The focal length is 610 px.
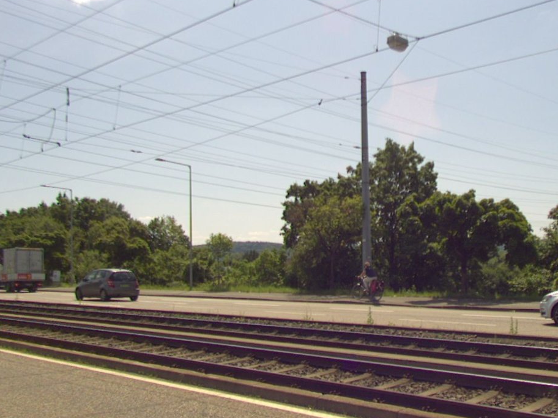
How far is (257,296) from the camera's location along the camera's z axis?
34288mm

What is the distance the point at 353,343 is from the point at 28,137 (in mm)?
13418

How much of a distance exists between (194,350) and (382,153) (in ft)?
87.6

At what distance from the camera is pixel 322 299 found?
100ft

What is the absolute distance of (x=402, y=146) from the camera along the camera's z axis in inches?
1513

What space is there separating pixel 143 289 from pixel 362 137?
43.5ft

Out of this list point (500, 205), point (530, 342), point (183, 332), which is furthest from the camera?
point (500, 205)

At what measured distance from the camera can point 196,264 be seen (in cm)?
4807

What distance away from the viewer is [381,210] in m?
35.4

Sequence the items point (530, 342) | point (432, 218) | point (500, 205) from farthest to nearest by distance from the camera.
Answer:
point (432, 218)
point (500, 205)
point (530, 342)

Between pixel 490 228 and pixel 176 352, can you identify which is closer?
pixel 176 352

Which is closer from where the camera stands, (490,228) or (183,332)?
(183,332)

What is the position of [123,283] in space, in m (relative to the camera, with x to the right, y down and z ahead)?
(-7.17, 3.43, 29.17)

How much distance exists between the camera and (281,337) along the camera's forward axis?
40.2ft

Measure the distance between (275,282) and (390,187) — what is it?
10612mm

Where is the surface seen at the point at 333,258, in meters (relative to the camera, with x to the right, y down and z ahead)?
(3.00, 2.68, 33.45)

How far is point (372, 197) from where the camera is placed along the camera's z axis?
109 feet

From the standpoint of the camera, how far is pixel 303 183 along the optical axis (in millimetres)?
39770

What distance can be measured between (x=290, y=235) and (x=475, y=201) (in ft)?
59.6

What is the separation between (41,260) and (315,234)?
23.4 meters

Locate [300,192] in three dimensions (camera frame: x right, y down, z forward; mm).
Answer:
(1490, -992, 40116)

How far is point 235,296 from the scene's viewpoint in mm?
35006

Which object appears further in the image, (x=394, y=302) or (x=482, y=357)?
(x=394, y=302)
